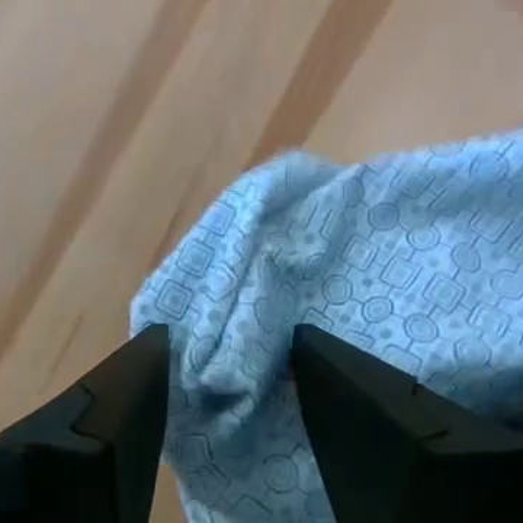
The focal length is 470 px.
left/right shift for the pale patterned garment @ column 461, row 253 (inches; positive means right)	2
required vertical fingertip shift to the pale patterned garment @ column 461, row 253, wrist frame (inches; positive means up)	1
